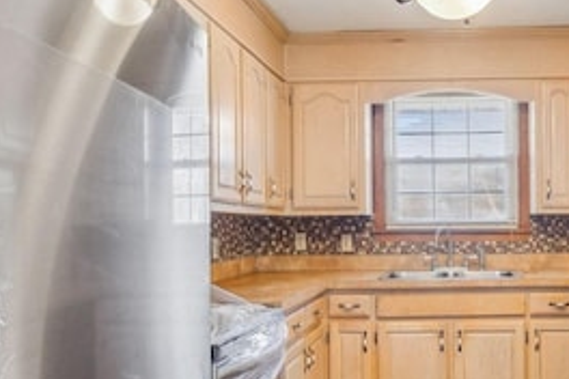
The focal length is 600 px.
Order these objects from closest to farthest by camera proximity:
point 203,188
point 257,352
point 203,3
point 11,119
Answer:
point 11,119 → point 203,188 → point 257,352 → point 203,3

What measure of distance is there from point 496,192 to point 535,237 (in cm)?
40

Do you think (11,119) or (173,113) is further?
(173,113)

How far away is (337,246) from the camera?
3.94 m

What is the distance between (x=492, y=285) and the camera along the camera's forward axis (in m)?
3.04

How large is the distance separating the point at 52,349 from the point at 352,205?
9.35 ft

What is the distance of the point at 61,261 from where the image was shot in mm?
918

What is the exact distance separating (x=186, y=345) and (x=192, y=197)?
1.03 feet

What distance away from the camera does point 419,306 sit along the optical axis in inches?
124

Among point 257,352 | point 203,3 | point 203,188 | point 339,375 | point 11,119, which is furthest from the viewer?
point 339,375

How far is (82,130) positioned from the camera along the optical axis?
966 millimetres

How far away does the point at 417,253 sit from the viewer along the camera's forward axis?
3.81 meters

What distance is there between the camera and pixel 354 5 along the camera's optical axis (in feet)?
10.7

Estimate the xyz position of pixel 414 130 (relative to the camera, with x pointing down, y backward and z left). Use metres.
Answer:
(-0.39, -3.96, -0.90)

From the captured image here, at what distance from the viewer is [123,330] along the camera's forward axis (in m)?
1.06

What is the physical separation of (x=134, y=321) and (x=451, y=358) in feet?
7.87

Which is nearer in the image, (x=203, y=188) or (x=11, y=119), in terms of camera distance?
(x=11, y=119)

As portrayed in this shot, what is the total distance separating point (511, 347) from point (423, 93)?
1620mm

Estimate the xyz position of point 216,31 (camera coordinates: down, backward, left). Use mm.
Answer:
(-684, -2822, 254)

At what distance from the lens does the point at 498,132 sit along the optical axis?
381cm

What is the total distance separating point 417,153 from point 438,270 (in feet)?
2.64

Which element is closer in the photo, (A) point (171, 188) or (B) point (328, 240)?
(A) point (171, 188)

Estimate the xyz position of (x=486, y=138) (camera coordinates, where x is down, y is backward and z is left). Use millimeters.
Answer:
(-340, -3834, -1363)
